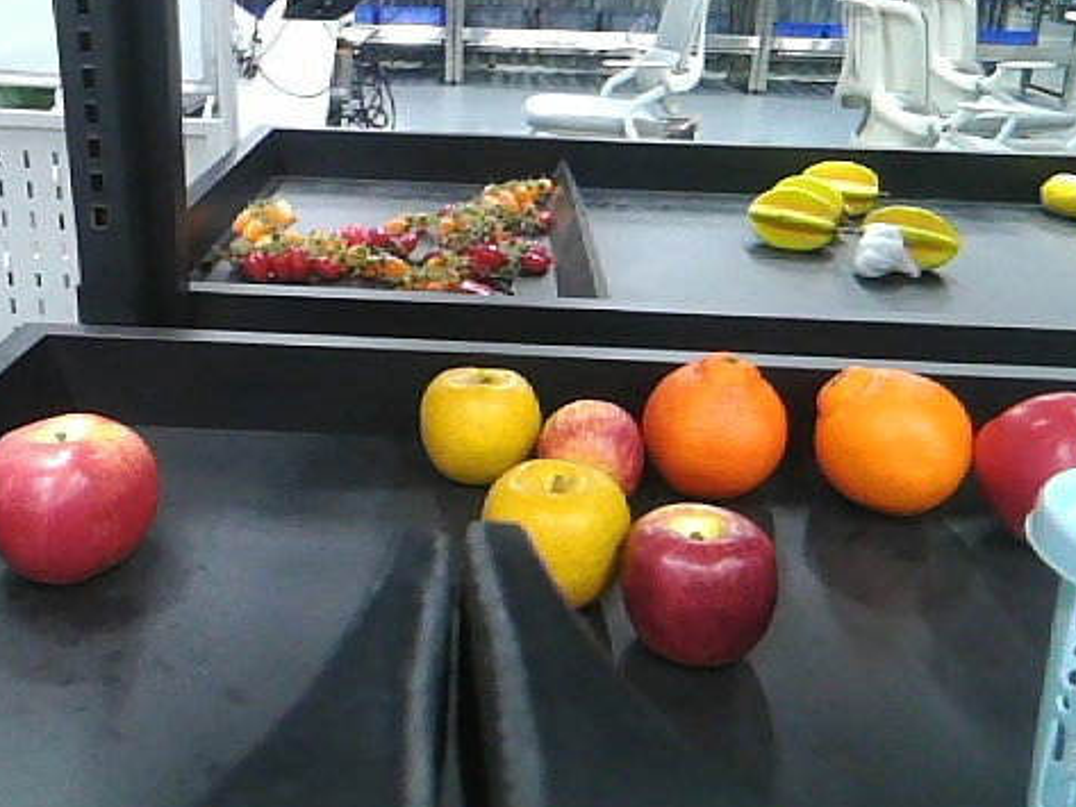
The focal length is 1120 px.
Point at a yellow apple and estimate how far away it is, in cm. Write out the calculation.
Pixel: (556, 526)
Edges: (519, 467), (617, 562)
Size in pixels = sqrt((617 - 519)^2 + (562 - 467)^2) = 136 px
Actual size: about 7.5 cm
Depth = focal length * actual size / size in pixels = 1120 * 7.5 / 136 = 61.8 cm
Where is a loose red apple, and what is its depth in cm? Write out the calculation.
Pixel: (697, 583)
Edges: (699, 505), (699, 667)
Size in pixels = 667 - 505 = 162 px
Actual size: about 8.1 cm
Depth = focal length * actual size / size in pixels = 1120 * 8.1 / 162 = 56.0 cm
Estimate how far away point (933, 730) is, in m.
0.541
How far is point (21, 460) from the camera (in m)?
0.597
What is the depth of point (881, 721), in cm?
54.5
